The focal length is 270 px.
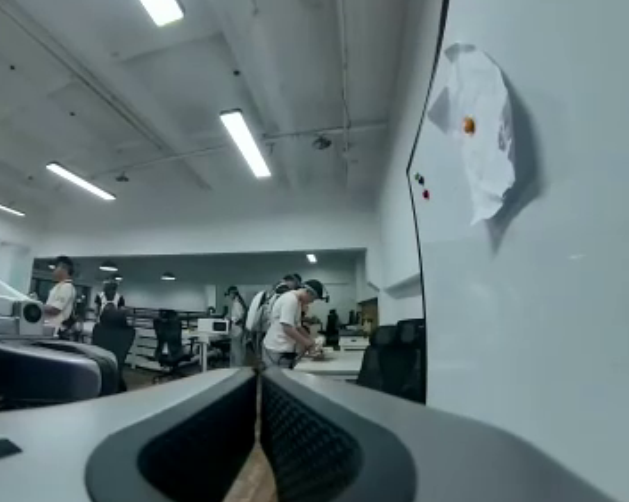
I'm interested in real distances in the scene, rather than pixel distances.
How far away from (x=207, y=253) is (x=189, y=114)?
7.330 feet

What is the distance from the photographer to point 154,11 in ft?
3.514

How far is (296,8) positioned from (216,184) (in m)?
3.213

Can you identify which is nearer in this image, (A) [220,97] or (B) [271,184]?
(A) [220,97]

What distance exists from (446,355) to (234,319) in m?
4.174

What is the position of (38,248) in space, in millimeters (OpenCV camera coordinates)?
(-6065, 8, 4081)

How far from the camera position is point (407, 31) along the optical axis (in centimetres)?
156.3

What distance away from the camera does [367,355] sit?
195.3 cm

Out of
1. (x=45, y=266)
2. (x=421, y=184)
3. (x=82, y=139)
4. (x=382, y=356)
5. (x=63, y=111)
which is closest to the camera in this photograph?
(x=421, y=184)

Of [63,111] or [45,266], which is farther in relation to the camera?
[45,266]

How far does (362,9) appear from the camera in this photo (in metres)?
1.440

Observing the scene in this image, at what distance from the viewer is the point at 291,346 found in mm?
2455

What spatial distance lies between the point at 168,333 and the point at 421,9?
4.518 m

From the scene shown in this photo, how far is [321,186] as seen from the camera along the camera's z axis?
13.917 feet

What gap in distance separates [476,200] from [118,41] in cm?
292.2

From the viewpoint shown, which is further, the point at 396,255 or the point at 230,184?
the point at 230,184

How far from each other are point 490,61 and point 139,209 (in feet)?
17.210

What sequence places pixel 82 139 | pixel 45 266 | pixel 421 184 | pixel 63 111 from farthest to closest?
pixel 45 266, pixel 82 139, pixel 63 111, pixel 421 184

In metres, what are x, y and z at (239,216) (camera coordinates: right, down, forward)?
(-1.215, -0.570, 4.236)

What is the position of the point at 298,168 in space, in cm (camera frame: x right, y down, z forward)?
(-21.1, -119.0, 375.2)

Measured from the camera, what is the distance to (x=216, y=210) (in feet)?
13.922

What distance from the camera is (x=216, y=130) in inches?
121.04

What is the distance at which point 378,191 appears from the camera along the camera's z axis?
389.5 centimetres
